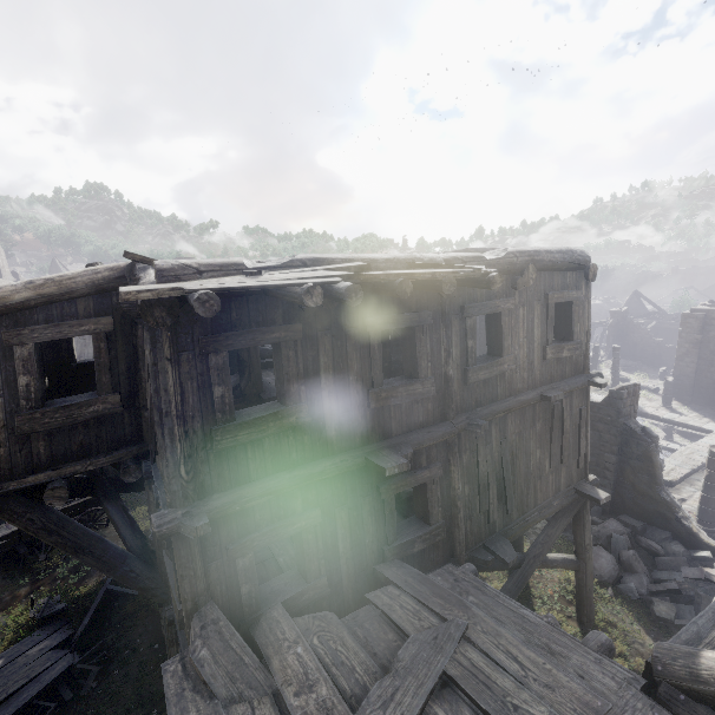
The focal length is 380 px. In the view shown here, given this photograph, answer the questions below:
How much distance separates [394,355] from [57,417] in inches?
335

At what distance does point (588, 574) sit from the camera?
33.1ft

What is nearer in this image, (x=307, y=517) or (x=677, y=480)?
(x=307, y=517)

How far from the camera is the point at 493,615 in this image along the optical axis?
4.75 meters

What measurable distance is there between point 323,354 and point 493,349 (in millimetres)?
3836

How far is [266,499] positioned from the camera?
5.08m

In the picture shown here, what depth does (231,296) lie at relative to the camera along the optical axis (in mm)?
4717

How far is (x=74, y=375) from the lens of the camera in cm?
935

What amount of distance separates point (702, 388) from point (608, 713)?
33241 mm

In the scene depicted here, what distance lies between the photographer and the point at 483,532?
7.70 metres

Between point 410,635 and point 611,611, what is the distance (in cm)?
1011

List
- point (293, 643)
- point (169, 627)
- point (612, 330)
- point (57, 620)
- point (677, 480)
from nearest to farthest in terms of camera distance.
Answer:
point (293, 643) < point (169, 627) < point (57, 620) < point (677, 480) < point (612, 330)

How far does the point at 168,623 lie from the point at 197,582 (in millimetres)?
2756

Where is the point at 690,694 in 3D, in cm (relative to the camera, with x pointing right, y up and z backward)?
(304, -307, -347)

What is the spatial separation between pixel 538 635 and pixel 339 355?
13.7 ft

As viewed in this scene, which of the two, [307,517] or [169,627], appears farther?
[169,627]

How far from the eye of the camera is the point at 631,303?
48.7 metres

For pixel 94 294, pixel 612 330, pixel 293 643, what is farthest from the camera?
pixel 612 330

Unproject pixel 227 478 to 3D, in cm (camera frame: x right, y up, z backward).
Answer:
(-169, -157, -489)

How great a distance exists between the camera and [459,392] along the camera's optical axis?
7.01 m

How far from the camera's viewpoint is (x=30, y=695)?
7638mm

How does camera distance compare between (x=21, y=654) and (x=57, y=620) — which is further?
(x=57, y=620)

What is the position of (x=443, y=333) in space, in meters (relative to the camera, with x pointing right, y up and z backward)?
(1.50, 0.43, -6.63)
